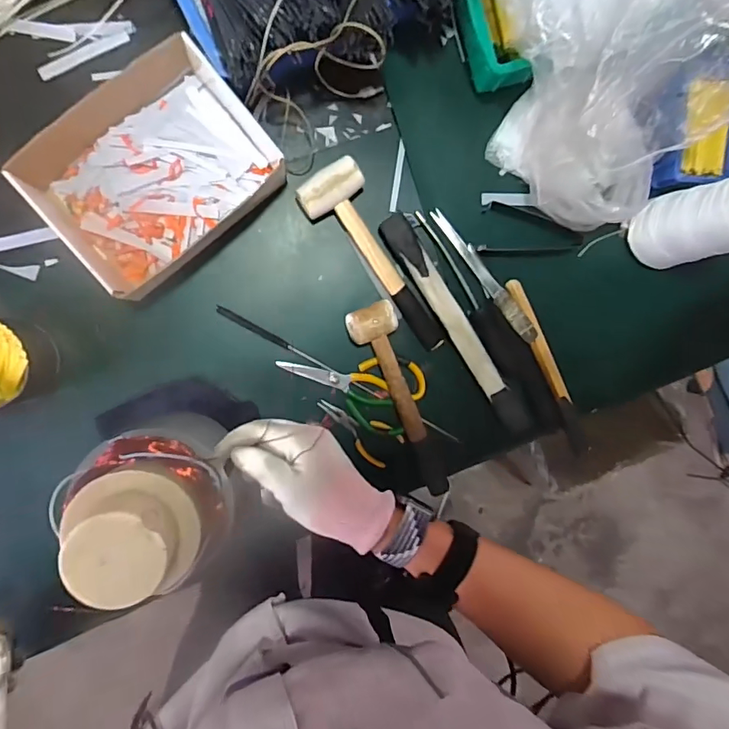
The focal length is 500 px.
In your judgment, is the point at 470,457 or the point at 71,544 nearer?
the point at 71,544

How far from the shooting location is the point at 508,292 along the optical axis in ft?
2.15

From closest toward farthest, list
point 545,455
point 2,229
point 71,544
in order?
point 71,544 → point 2,229 → point 545,455

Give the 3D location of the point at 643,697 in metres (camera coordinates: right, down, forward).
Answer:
(0.191, 0.228, 0.341)

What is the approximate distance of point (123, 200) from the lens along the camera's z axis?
1.908ft

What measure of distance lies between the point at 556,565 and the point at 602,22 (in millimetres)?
1623

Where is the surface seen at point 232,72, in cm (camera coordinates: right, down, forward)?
(-13.8, -30.7, 52.3)

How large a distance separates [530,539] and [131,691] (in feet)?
4.24

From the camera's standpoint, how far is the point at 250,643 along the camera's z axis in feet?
1.72

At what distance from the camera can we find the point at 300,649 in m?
0.49

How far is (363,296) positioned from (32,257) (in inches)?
15.77

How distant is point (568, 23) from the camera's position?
19.09 inches

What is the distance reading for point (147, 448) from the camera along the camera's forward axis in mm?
485

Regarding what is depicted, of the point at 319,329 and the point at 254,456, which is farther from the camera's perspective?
the point at 319,329

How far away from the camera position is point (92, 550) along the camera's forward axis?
0.38 meters

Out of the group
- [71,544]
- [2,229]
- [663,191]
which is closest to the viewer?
[71,544]

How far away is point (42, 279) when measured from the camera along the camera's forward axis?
1.962 ft

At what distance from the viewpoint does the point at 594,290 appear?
2.487 feet

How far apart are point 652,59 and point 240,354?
0.52 meters

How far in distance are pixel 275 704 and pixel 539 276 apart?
60.2 centimetres

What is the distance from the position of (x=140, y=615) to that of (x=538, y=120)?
65.29 inches

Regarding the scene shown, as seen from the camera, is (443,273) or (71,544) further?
(443,273)

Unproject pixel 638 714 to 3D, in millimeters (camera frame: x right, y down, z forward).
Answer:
(188, 240, 342)
